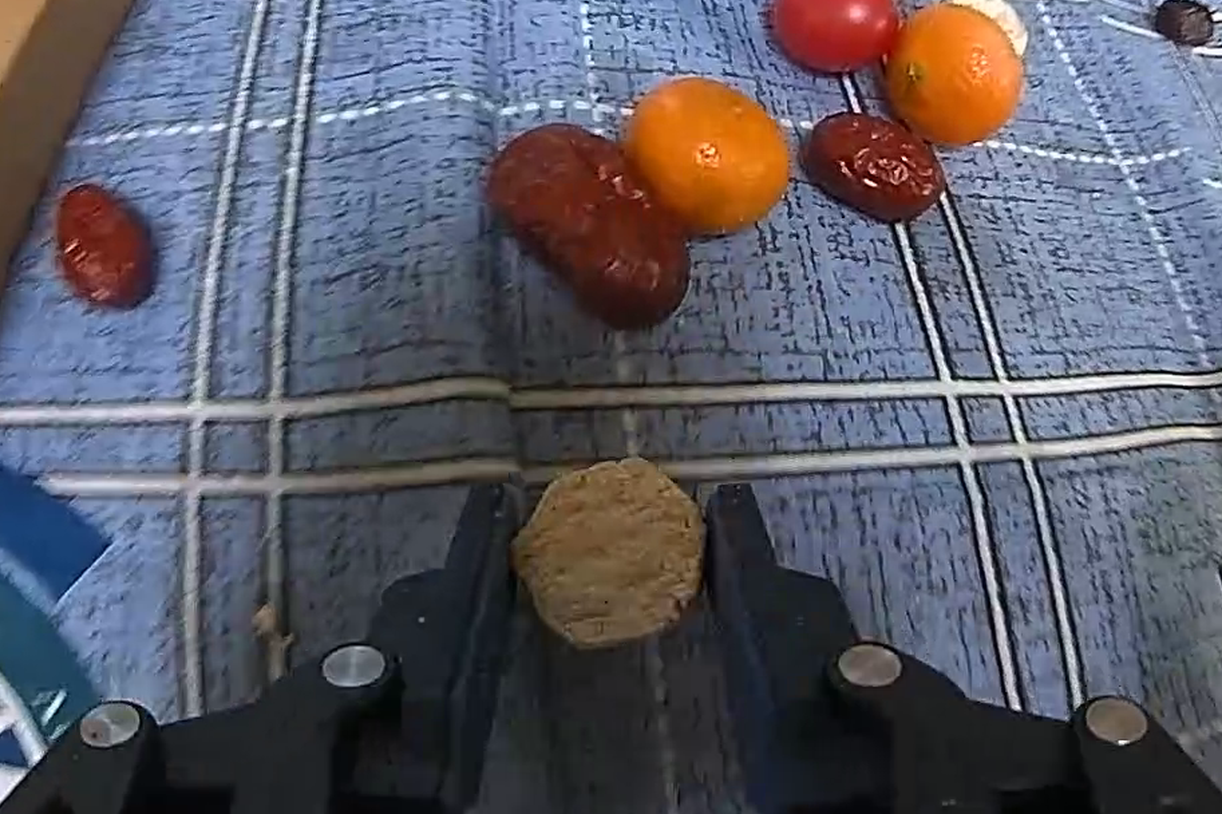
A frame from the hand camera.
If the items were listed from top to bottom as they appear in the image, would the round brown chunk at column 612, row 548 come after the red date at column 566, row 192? Yes.
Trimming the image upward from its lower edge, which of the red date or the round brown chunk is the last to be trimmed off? The red date.
